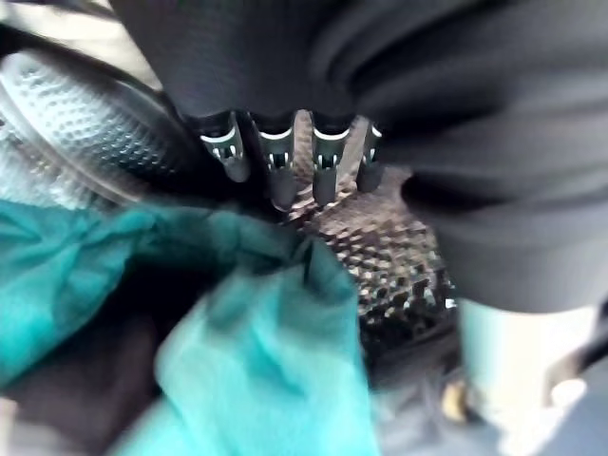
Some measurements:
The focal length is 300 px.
> Checking: how far is point (x=593, y=275) from my camera right now? Tell me briefly.
The distance from the camera to point (x=593, y=275) is 6 centimetres.
> Which is the more distant of point (x=542, y=33) and point (x=76, y=39)? Use a full sentence.
Of point (x=542, y=33) and point (x=76, y=39), the one sitting further away is point (x=76, y=39).
> Find the depth of point (x=544, y=383). Use a full sentence.
As far as I can tell, point (x=544, y=383) is 9 centimetres from the camera.
> Need the closer of point (x=454, y=328) and point (x=274, y=86) to the camera. Use a full sentence.
Of point (x=454, y=328) and point (x=274, y=86), the one in front from the camera's view is point (x=274, y=86).
> Report the depth value at point (x=399, y=32). Tell me briefly.
Point (x=399, y=32) lies at roughly 5 centimetres from the camera.
> distance point (x=593, y=275) and point (x=274, y=86)
Tell me briefly.
distance from point (x=593, y=275) to point (x=274, y=86) is roughly 8 centimetres
